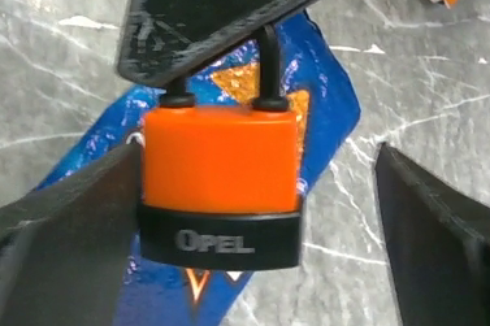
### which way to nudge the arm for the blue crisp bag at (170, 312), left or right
The answer is left.

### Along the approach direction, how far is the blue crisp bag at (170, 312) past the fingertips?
Roughly 25 mm ahead of the tips.

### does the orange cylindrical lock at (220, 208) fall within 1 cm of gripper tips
No

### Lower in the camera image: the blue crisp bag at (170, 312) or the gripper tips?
In the camera image, the blue crisp bag at (170, 312) appears lower than the gripper tips.

